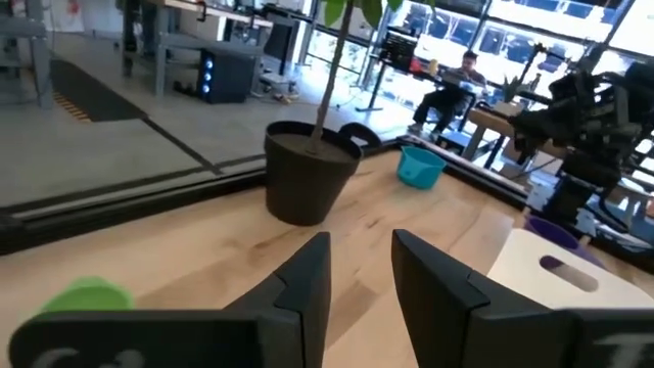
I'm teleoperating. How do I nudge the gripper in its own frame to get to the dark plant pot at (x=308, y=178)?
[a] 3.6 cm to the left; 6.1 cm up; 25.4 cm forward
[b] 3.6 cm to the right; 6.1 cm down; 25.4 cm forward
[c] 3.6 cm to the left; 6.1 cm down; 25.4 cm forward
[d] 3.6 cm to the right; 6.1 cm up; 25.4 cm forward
c
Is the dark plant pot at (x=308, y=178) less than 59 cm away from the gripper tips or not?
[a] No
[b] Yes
b
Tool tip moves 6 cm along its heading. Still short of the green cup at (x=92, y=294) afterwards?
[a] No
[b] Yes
b
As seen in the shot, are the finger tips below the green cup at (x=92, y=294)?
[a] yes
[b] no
b
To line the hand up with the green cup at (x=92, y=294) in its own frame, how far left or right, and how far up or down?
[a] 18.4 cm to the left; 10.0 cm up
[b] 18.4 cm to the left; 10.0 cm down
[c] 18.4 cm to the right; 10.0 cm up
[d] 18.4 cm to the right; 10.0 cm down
b
